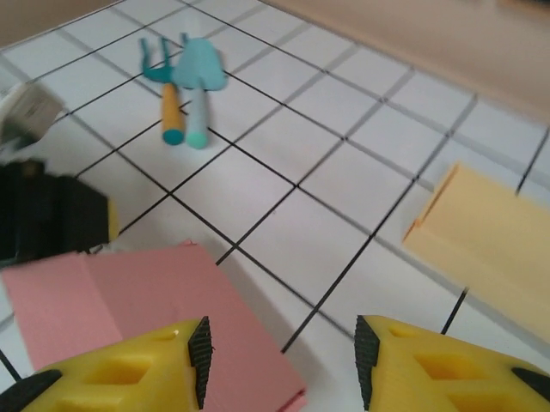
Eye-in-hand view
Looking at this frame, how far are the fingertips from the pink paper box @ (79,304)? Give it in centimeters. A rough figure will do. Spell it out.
fifteen centimetres
